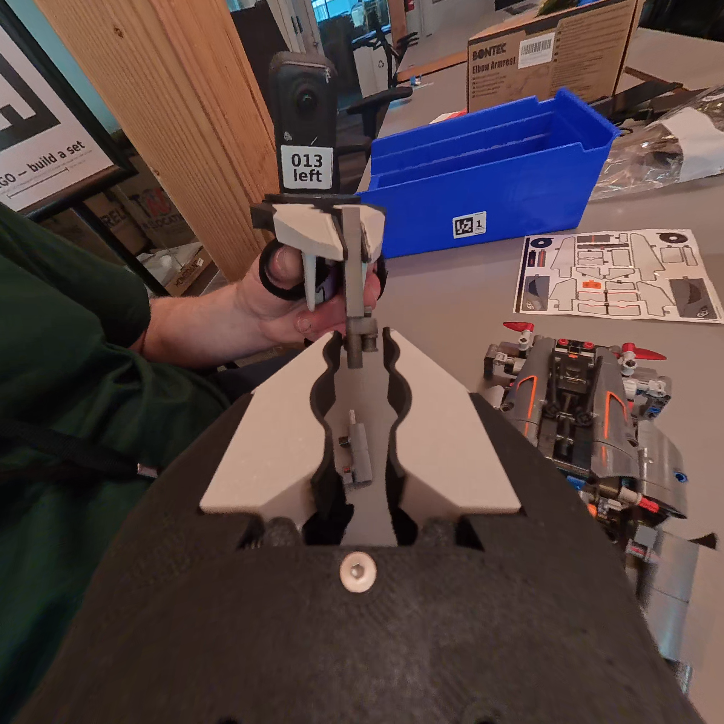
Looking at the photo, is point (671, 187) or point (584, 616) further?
point (671, 187)

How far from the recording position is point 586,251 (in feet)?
1.15

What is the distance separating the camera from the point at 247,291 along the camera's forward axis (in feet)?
0.84

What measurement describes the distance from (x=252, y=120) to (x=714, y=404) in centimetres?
68.2

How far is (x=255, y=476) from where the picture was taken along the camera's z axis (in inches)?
2.70

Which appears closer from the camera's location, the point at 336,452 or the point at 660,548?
the point at 660,548

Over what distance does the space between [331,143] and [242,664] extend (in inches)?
11.00

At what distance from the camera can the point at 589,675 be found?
0.04 metres

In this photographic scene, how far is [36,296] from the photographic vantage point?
0.725 feet

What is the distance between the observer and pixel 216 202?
1.757ft

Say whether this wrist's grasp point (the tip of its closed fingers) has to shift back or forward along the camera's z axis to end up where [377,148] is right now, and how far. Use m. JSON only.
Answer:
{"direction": "forward", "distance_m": 0.356}

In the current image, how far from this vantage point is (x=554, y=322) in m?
0.30

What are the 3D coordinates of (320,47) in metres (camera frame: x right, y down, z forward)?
(-0.604, -4.559, 4.406)

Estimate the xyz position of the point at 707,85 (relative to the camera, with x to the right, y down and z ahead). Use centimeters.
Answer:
(60.4, -48.3, 53.0)

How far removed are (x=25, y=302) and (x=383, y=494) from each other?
0.29 meters

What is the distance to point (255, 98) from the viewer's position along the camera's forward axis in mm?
518

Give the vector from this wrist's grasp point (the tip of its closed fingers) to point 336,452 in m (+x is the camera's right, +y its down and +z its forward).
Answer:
(-0.023, 0.096, 0.119)

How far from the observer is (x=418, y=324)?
1.142 ft

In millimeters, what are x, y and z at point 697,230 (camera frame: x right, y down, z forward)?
(361, -142, 327)

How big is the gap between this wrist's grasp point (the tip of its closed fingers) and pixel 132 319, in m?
0.30

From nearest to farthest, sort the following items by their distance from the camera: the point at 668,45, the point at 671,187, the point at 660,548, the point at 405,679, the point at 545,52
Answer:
the point at 405,679 < the point at 660,548 < the point at 671,187 < the point at 545,52 < the point at 668,45

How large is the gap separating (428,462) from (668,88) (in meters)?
0.82

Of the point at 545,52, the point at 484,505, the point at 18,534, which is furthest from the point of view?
the point at 545,52

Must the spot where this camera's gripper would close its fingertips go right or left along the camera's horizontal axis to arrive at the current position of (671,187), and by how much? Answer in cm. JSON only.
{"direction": "right", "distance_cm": 39.2}

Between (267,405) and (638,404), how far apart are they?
276 millimetres

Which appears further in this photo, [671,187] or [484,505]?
[671,187]

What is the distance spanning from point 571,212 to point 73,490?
0.54 meters
